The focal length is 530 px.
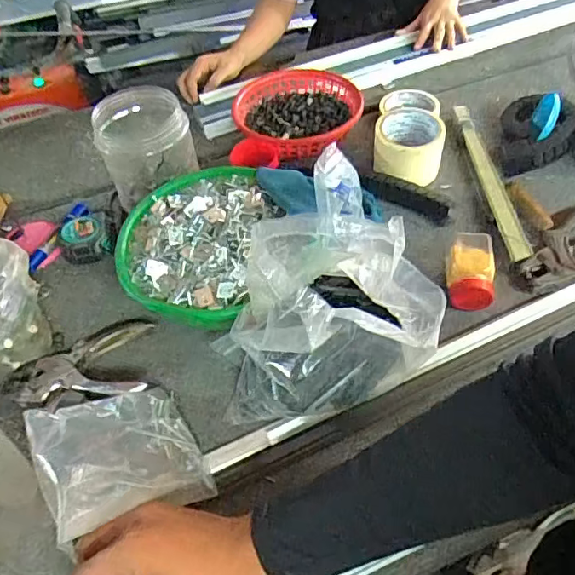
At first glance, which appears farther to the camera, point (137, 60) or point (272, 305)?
point (137, 60)

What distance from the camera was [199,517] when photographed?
0.454m

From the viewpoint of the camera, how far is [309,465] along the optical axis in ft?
1.739

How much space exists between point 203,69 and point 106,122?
0.353 metres

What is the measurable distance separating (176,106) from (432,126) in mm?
369

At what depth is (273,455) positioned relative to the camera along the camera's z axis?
53.7cm

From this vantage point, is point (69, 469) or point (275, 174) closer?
point (69, 469)

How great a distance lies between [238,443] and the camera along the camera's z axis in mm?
550

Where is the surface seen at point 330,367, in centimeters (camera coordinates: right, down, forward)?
(4.1, 7.5, 50.7)

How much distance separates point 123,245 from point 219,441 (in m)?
0.262

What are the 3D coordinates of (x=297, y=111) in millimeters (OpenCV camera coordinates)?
(17, -292, 867)

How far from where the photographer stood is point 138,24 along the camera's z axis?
5.637ft

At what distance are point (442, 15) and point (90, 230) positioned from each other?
2.581 feet

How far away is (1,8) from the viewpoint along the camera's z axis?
1.796 m

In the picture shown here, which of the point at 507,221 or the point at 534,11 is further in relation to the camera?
the point at 534,11

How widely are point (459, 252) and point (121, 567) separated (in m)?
0.458

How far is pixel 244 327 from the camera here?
53.0cm

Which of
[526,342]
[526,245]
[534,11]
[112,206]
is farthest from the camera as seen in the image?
[534,11]

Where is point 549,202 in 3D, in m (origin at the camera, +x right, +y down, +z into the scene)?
(0.364, -0.118, 0.724)

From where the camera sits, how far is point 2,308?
59.8 cm

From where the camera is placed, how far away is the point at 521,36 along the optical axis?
3.430 ft

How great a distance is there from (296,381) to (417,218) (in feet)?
1.077

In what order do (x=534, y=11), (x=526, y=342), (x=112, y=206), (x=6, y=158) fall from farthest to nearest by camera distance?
1. (x=534, y=11)
2. (x=6, y=158)
3. (x=112, y=206)
4. (x=526, y=342)
